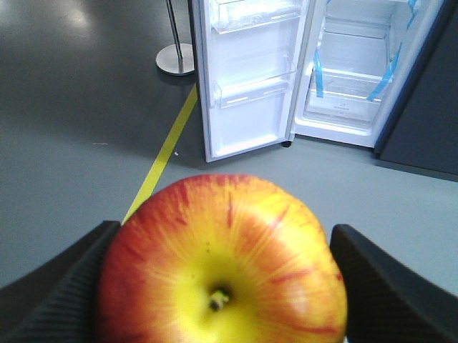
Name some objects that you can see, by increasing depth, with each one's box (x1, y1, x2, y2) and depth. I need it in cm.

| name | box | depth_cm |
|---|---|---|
| white open refrigerator | [190, 0, 443, 161] | 120.4 |
| dark cabinet | [375, 0, 458, 175] | 132.9 |
| metal stand | [156, 0, 195, 76] | 196.4 |

